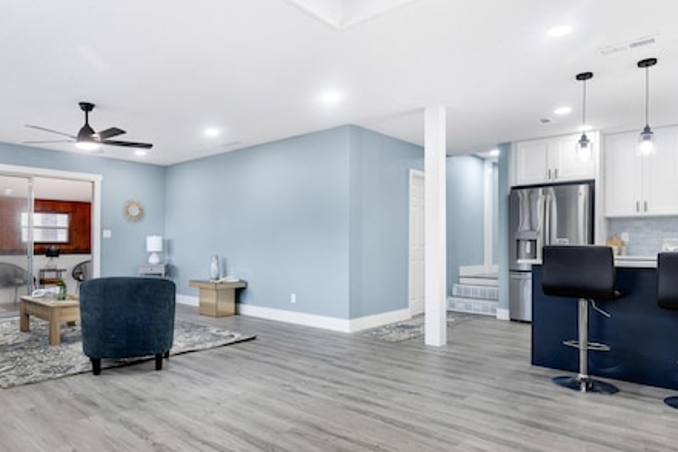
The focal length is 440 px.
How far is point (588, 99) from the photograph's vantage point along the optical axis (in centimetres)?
502

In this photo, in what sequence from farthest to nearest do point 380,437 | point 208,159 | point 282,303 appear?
point 208,159 → point 282,303 → point 380,437

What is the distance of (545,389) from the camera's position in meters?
3.59

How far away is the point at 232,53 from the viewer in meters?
3.64

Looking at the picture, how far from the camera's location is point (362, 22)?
10.5 ft

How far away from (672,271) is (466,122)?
3.17m

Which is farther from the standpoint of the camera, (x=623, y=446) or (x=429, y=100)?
(x=429, y=100)

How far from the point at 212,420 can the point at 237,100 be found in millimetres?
3369

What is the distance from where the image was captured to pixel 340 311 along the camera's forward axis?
19.0ft

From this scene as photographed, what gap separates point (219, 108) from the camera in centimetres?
510

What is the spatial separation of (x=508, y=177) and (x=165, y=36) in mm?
5455

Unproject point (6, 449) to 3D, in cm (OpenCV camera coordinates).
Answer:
(-182, 122, 219)

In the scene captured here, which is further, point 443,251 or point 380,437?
point 443,251

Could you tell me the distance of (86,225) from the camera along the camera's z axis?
785cm

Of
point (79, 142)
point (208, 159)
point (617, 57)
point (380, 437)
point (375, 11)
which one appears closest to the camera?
point (380, 437)

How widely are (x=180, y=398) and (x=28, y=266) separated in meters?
5.58

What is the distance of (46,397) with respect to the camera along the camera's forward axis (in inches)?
118

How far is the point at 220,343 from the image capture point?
4.76 metres

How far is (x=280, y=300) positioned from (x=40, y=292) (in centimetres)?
314

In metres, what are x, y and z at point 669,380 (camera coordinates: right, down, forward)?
(2.55, 1.21, 3.64)

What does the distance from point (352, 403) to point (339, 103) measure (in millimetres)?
3245

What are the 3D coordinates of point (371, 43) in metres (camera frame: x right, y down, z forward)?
(0.23, -1.40, 3.57)

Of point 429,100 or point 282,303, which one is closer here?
point 429,100
